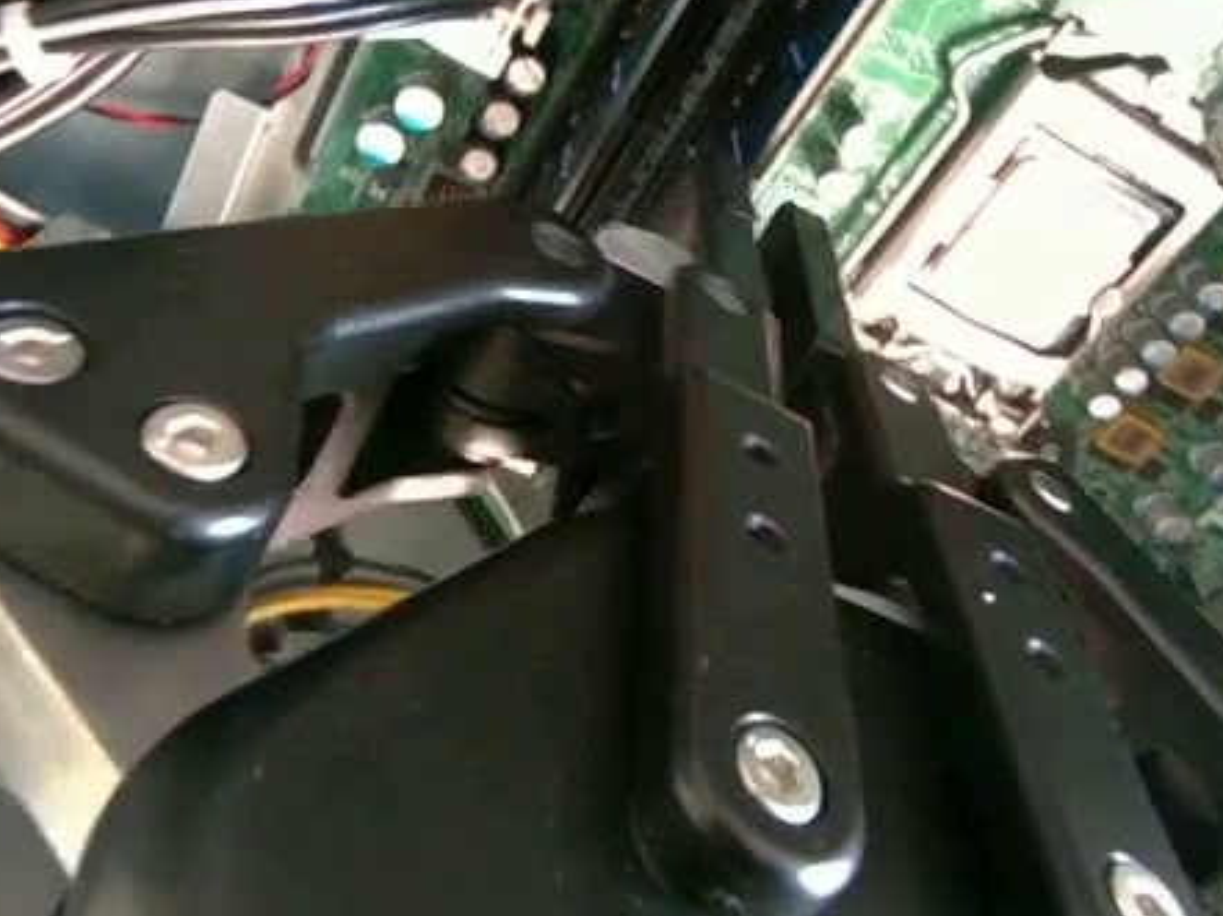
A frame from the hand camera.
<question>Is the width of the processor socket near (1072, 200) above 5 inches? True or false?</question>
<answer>False</answer>
